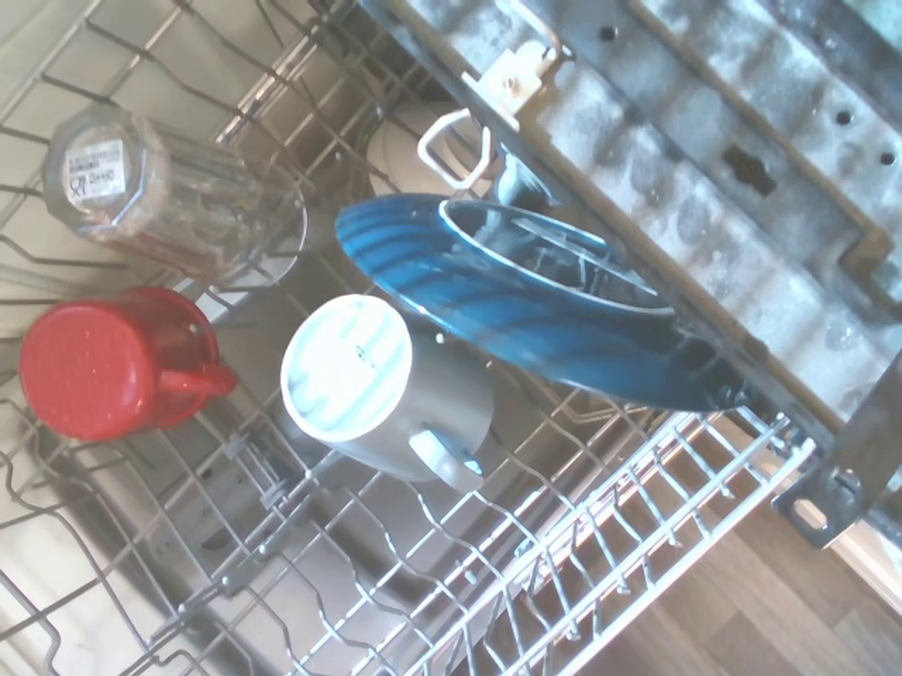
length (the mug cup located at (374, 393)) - 117 millimetres.
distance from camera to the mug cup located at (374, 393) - 407 millimetres.
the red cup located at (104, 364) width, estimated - 76 millimetres.
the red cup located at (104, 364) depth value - 467 millimetres.
